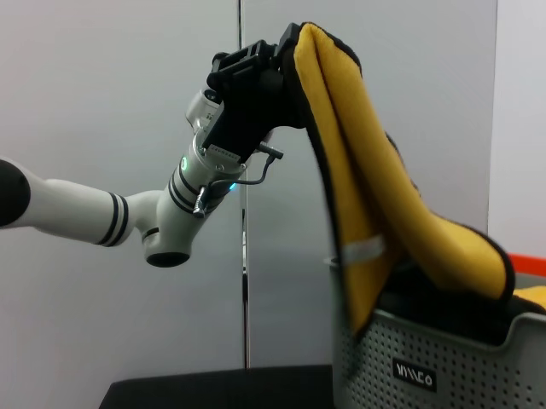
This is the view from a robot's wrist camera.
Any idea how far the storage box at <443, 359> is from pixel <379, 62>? 43.6 cm
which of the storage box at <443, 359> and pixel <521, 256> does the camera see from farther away I think pixel <521, 256>.
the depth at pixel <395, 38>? Its depth is about 74.5 cm.
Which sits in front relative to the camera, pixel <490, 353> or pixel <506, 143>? Pixel <490, 353> is closest.
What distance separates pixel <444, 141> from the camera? I'd estimate 77.9 cm.
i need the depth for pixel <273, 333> Somewhere near 76.8 cm.
